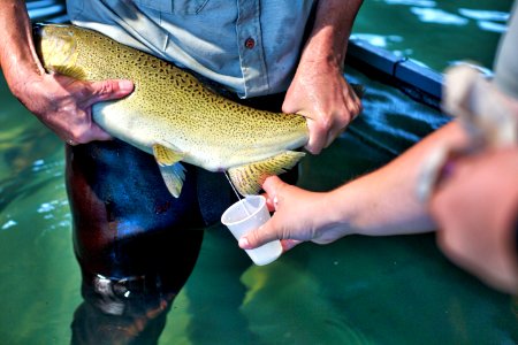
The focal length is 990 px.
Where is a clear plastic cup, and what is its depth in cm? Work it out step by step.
Location: (251, 221)
Edges: (238, 201), (269, 262)
Apparent span = sqrt((269 - 238)**2 + (262 - 201)**2) = 68 px
Physical span ~ 7.8 cm
Distance from the camera = focal length * physical span / apparent span = 990 * 7.8 / 68 = 113.6 cm
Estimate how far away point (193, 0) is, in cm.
113.1
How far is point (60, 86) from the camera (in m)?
1.117
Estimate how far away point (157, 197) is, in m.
1.232
